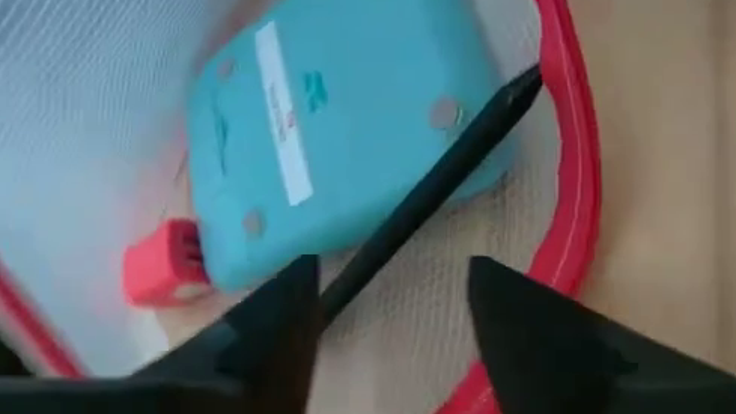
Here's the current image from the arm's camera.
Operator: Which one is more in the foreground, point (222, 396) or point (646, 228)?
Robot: Point (222, 396)
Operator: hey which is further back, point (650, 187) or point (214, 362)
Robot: Point (650, 187)
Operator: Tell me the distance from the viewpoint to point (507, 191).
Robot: 0.166 m
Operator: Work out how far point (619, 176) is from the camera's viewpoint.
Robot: 0.146 m
